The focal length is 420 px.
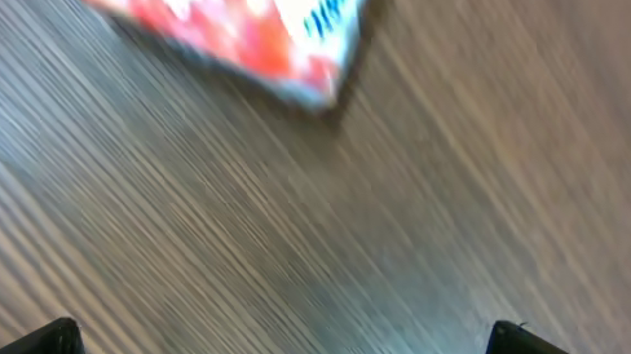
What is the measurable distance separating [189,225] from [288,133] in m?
0.04

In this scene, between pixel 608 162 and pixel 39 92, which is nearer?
pixel 39 92

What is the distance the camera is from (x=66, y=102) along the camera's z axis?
0.13 metres

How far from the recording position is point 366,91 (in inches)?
5.54

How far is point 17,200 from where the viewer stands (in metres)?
0.13

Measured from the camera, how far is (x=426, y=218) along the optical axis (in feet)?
0.49

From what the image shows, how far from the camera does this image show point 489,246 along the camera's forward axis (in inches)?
6.14

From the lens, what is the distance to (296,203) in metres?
0.14

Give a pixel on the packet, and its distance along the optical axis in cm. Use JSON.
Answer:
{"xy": [237, 7], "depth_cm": 10.1}

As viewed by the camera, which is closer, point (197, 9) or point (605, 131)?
point (197, 9)

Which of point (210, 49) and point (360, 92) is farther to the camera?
point (360, 92)

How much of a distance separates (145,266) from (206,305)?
25 millimetres

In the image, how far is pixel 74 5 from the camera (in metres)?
0.12

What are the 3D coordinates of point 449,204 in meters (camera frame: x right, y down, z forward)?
(0.047, 0.010, 0.151)

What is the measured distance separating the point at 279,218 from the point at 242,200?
14 millimetres

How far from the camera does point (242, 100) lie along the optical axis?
0.14 meters

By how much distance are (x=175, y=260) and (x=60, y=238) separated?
1.50 inches

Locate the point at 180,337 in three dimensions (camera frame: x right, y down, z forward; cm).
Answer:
(-4.8, 5.7, 14.3)
